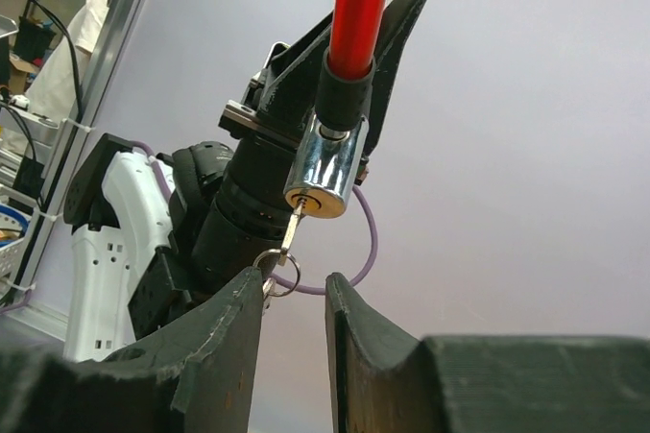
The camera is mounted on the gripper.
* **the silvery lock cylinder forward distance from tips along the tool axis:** 31 millimetres
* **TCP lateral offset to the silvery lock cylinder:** Right: 13 millimetres
